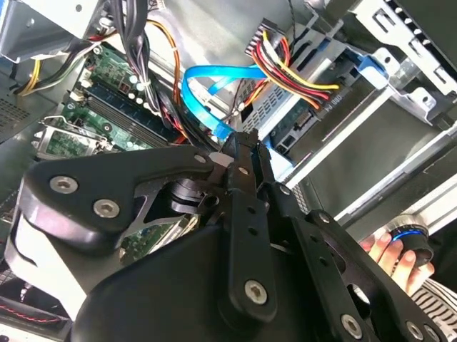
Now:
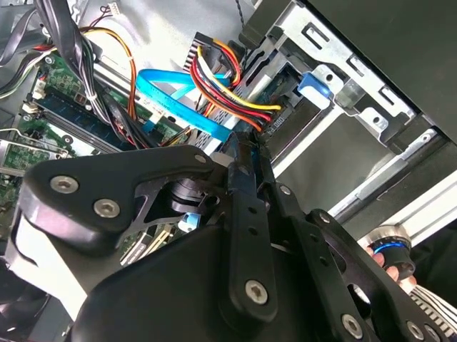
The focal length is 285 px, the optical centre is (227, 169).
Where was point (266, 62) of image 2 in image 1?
[319, 49]
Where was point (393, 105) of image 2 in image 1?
[445, 83]
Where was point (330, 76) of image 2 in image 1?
[389, 58]
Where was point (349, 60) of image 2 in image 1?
[411, 43]
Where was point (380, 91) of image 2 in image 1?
[435, 71]
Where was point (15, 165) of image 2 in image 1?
[54, 152]
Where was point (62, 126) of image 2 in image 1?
[104, 114]
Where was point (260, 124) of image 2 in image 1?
[318, 102]
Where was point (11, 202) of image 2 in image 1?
hidden
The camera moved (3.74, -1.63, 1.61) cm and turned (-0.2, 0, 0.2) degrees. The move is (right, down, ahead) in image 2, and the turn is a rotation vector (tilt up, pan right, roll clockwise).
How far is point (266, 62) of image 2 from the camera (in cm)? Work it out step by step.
Match in image 1: (319, 49)
Lens distortion: small
With the camera's turn undone = (319, 49) rotated by (0.2, 0, -0.2) degrees = (319, 48)
Shift in x = 319 - 266 = 53 px
Pixels from centre = 319 - 227 = 92 px
Depth = (focal length × move right - pixels from centre × move ahead) / shift = (285 × 3.74 - 92 × 1.61) / 53 = (1065.9 - 148.12) / 53 = 917.78 / 53 = 17.3 cm
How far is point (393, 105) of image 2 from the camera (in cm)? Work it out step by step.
Match in image 1: (445, 83)
Lens distortion: small
With the camera's turn undone = (445, 83) rotated by (0.2, 0, -0.2) degrees = (445, 81)
Shift in x = 445 - 393 = 52 px
Pixels from centre = 445 - 227 = 218 px
Depth = (focal length × move right - pixels from centre × move ahead) / shift = (285 × 3.74 - 218 × 1.61) / 52 = (1065.9 - 350.98) / 52 = 714.92 / 52 = 13.7 cm
